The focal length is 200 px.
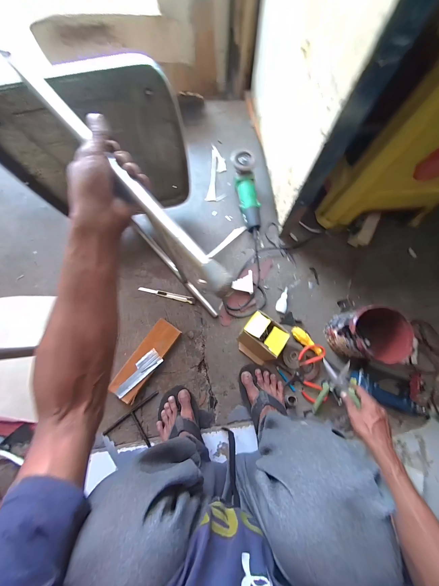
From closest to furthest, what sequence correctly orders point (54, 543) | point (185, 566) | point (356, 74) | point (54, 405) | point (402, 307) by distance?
point (54, 543) → point (185, 566) → point (54, 405) → point (356, 74) → point (402, 307)

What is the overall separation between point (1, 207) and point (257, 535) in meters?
1.077

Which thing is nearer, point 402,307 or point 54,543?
point 54,543

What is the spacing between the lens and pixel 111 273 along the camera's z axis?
0.276 meters

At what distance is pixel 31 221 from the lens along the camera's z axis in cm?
68.6

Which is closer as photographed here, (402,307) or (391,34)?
(391,34)

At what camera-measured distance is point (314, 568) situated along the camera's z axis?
0.151 m

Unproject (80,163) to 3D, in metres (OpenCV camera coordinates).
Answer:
(-0.163, -0.152, 0.240)

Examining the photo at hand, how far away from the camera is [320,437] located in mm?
215

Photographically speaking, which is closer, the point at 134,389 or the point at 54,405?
the point at 54,405

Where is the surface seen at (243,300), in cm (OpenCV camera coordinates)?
(7.7, 2.5, 65.3)

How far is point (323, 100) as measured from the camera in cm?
37.2

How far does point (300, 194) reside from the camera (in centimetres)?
51.6

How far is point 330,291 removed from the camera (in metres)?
0.673

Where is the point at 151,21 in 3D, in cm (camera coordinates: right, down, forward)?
(-24.7, -99.0, 74.5)

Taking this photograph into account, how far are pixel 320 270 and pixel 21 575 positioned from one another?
76.7 centimetres

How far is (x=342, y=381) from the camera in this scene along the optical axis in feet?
1.809

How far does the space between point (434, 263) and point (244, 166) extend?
0.715m

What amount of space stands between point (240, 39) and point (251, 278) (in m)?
0.973

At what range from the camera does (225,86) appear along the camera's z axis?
0.955 metres

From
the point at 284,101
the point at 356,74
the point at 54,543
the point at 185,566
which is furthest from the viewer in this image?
the point at 284,101

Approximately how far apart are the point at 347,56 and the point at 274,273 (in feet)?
1.560

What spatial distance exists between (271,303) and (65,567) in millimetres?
605
